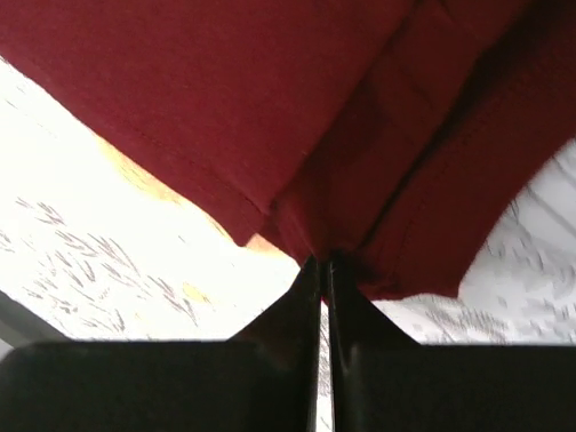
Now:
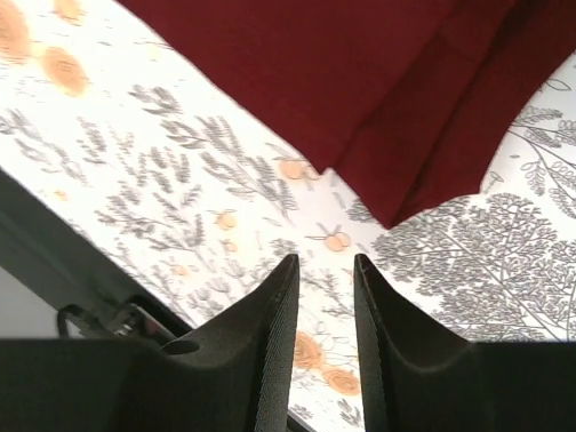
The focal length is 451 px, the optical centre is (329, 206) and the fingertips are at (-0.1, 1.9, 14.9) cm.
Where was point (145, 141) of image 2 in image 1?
[46, 243]
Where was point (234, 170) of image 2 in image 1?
[139, 283]
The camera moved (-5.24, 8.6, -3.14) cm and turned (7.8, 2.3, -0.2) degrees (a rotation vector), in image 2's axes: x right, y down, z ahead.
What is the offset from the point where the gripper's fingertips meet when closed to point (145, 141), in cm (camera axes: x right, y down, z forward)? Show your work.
In image 1: (46, 243)
Lens distortion: small
Without the rotation = (46, 243) rotated by (-7.8, -2.3, 0.2) degrees = (13, 307)
Shift in y = 307 − 141 = 166 px
Pixels from centre = 307 − 206 = 101 px
Depth = (focal length × move down − pixels from centre × move ahead) ÷ shift = (451 × 8.6 − 101 × (-3.14)) ÷ 166 = (3878.6 − (-317.14)) ÷ 166 = 4195.74 ÷ 166 = 25.3 cm
Right of the camera = (x − centre x) × depth ÷ focal length = (145 − 329) × 25.3 ÷ 451 = -10.3 cm
Down from the camera = (y − centre y) × depth ÷ focal length = (141 − 206) × 25.3 ÷ 451 = -3.6 cm
Offset = (right, down, depth) − fingertips = (-10.3, -3.6, 25.3) − (-0.1, 1.9, 14.9) = (-10.2, -5.5, 10.4) cm
Between the fingers? no
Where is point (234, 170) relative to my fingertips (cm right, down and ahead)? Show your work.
In image 1: (139, 283)
Lens distortion: small
Without the rotation = (139, 283) rotated by (-7.8, -2.3, 0.2) degrees = (110, 349)
Shift in y = 349 − 170 = 179 px
Pixels from centre = 349 − 206 = 143 px
Depth = (focal length × move down − pixels from centre × move ahead) ÷ shift = (451 × 8.6 − 143 × (-3.14)) ÷ 179 = (3878.6 − (-449.02)) ÷ 179 = 4327.62 ÷ 179 = 24.2 cm
Right of the camera = (x − centre x) × depth ÷ focal length = (234 − 329) × 24.2 ÷ 451 = -5.1 cm
Down from the camera = (y − centre y) × depth ÷ focal length = (170 − 206) × 24.2 ÷ 451 = -1.9 cm
Offset = (right, down, depth) − fingertips = (-5.1, -1.9, 24.2) − (-0.1, 1.9, 14.9) = (-5.0, -3.8, 9.3) cm
Between the fingers? no
